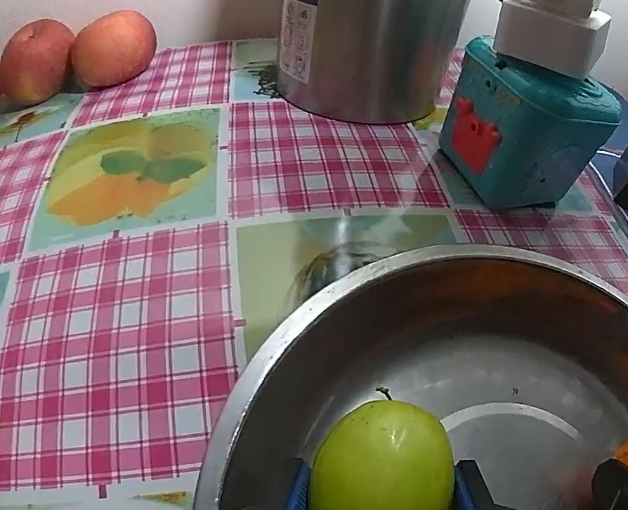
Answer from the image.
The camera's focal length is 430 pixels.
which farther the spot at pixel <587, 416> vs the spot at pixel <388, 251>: The spot at pixel <388, 251>.
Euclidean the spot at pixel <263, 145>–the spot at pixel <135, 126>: 9.5 centimetres.
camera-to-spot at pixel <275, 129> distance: 26.9 centimetres.
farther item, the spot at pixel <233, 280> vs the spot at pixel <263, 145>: The spot at pixel <263, 145>.
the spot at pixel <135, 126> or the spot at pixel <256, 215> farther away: The spot at pixel <135, 126>.
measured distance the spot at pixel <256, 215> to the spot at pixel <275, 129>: 7.8 centimetres.
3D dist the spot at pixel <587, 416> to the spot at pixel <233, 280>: 17.3 centimetres.
